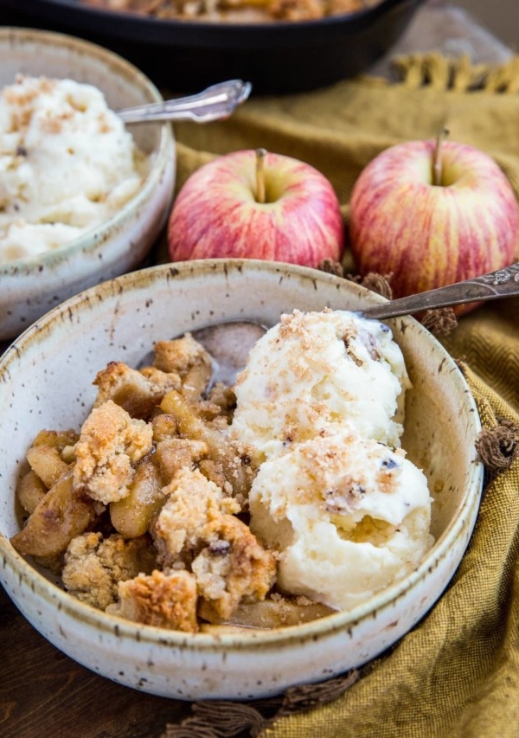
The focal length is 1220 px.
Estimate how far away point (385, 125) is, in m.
0.639
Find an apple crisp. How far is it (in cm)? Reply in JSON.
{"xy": [236, 482], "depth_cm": 40.9}
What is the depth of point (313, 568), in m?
0.382
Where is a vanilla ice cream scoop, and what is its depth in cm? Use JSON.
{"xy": [341, 516], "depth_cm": 38.8}
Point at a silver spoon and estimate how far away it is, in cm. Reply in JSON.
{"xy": [192, 105], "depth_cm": 57.6}
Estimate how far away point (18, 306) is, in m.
0.485
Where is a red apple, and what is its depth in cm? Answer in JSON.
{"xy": [256, 212], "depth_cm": 49.0}
